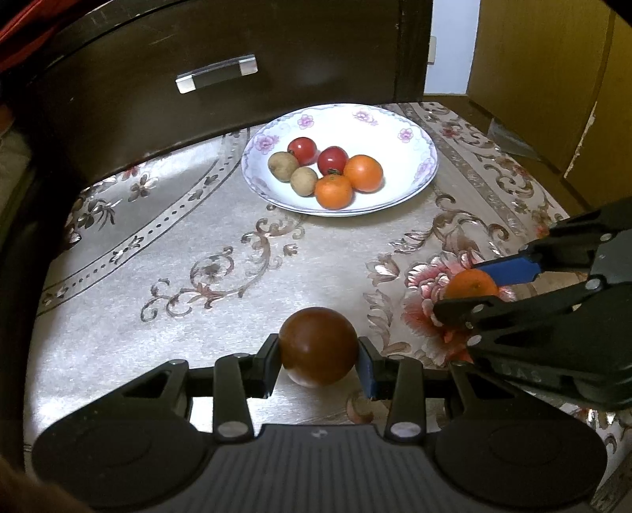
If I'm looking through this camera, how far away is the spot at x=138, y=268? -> Maybe 23cm.
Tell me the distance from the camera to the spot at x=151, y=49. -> Around 21cm.
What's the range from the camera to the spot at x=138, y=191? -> The spot at x=138, y=191 sits about 29cm away.
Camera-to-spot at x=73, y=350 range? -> I'd say 18cm.
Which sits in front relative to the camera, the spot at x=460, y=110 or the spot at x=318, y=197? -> Pretty sure it's the spot at x=318, y=197.
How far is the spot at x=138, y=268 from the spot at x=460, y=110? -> Roughly 100cm in a straight line.
